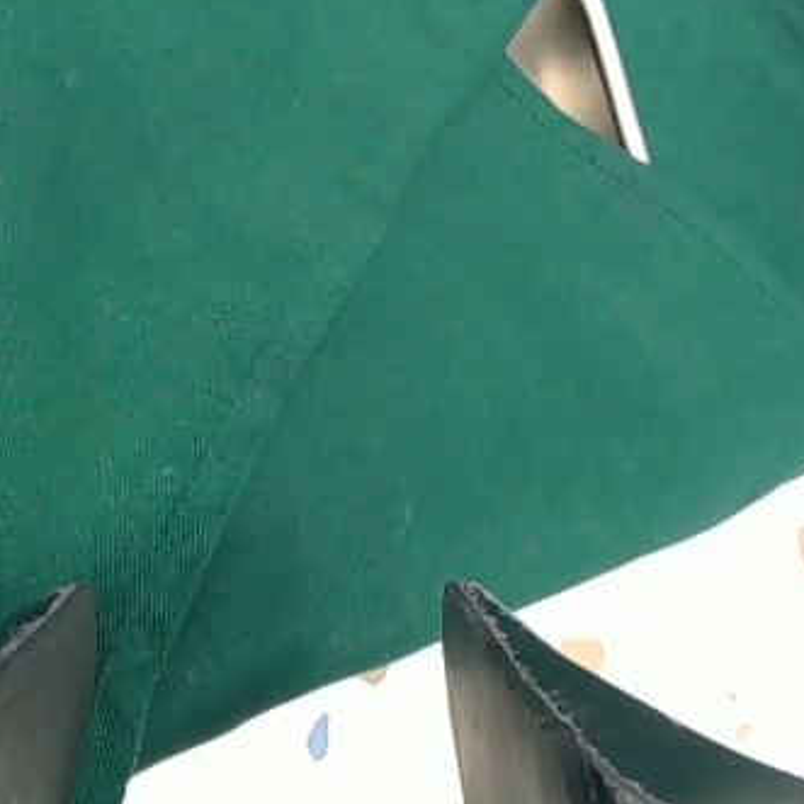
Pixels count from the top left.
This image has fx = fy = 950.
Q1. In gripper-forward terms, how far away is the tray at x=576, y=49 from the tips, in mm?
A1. Approx. 165 millimetres.

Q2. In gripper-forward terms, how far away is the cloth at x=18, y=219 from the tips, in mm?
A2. Approx. 52 millimetres.

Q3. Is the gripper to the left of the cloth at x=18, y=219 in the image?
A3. No

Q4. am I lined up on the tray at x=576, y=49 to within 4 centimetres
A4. No

